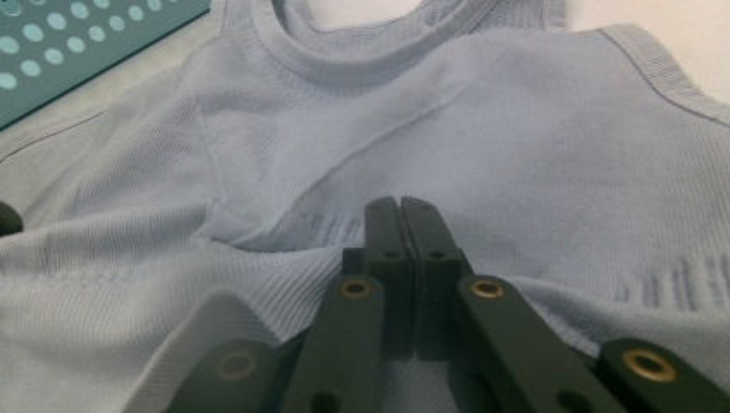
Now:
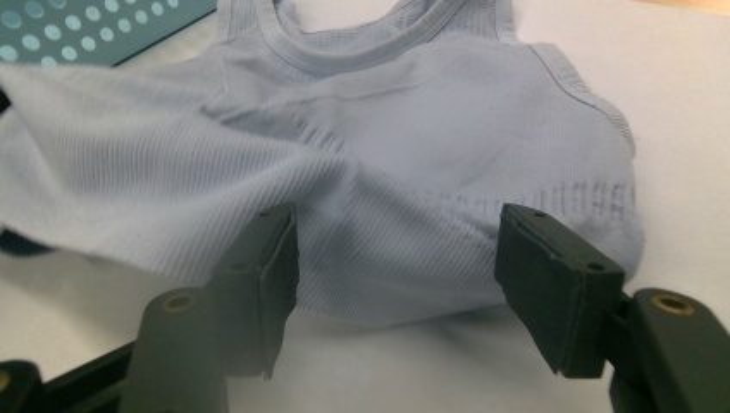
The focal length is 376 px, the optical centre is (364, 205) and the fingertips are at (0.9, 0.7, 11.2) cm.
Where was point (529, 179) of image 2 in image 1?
[631, 256]
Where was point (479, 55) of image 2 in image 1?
[531, 51]
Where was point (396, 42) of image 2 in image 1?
[423, 42]
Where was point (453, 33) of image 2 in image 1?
[491, 29]
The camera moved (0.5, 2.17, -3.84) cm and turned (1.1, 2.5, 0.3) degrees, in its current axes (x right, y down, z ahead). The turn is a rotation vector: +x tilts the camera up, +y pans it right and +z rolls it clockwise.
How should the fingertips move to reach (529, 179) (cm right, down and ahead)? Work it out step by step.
Same point in image 1: (631, 256)
Lens distortion: small
Corrected for the turn = (631, 256) rotated by (-1.1, -2.5, -0.3) degrees = (608, 260)
Shift in y = 260 - 179 = 81 px
Pixels from centre = 260 - 205 = 55 px
Depth = (focal length * move down - pixels from centre * move ahead) / shift = (376 * 2.17 - 55 * (-3.84)) / 81 = (815.92 - (-211.2)) / 81 = 1027.12 / 81 = 12.7 cm
Right of the camera = (x - centre x) * depth / focal length = (529 - 364) * 12.7 / 376 = 5.6 cm
Down from the camera = (y - centre y) * depth / focal length = (179 - 205) * 12.7 / 376 = -0.9 cm
Offset = (right, down, depth) - fingertips = (5.6, -0.9, 12.7) - (0.9, 0.7, 11.2) = (4.7, -1.6, 1.5) cm
Would closing now pinch that exact spot? no
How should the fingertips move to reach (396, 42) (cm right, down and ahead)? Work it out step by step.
Same point in image 1: (423, 42)
Lens distortion: small
Corrected for the turn = (423, 42) rotated by (-1.1, -2.5, -0.3) degrees = (405, 51)
Shift in x = 405 - 396 = 9 px, too small to triangulate
Depth: about 23.8 cm
Right of the camera: about 2.1 cm
Down from the camera: about -10.5 cm
Offset = (right, down, depth) - fingertips = (2.1, -10.5, 23.8) - (0.9, 0.7, 11.2) = (1.2, -11.2, 12.6) cm
Would closing now pinch that exact spot? no
